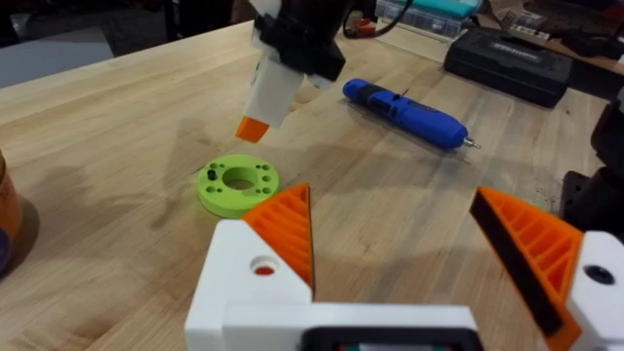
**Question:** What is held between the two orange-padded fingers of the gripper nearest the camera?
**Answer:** Nothing

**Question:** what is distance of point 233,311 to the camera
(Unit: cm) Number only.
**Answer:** 9.1

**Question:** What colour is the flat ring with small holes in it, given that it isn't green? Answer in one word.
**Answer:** Green

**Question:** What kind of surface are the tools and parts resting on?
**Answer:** They are on a light wooden tabletop.

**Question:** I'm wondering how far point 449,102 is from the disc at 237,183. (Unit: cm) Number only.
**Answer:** 43.7

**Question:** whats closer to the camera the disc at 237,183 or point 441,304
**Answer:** point 441,304

